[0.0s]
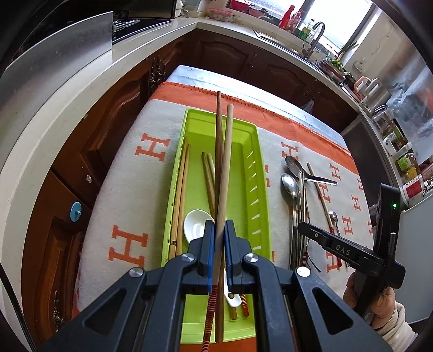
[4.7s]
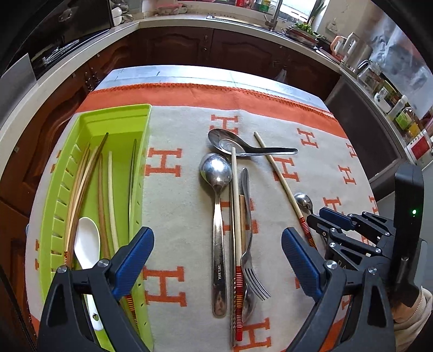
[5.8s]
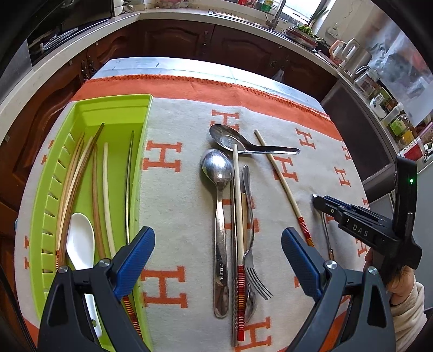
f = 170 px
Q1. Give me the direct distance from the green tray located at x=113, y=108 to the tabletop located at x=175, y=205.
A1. About 6.1 inches.

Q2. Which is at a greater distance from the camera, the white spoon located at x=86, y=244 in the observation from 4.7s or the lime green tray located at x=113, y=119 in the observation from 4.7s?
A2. The lime green tray.

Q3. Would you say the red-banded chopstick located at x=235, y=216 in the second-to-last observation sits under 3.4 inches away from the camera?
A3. Nope.

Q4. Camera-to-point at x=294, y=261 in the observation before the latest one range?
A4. About 3.4 inches.

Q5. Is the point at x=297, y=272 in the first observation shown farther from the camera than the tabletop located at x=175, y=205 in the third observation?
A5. Nope.

